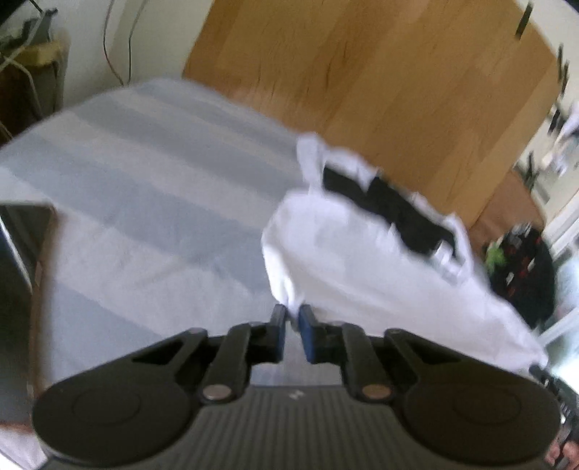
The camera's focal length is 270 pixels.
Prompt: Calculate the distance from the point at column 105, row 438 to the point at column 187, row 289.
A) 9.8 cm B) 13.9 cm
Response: B

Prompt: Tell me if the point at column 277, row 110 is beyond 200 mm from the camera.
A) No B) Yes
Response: B

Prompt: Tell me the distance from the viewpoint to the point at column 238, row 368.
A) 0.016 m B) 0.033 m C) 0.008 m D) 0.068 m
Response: D

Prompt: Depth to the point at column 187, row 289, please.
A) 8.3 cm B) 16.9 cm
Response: B

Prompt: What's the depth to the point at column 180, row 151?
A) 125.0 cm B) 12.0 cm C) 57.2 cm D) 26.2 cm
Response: D

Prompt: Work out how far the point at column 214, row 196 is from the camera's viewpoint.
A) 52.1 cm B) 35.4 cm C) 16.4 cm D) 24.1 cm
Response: D

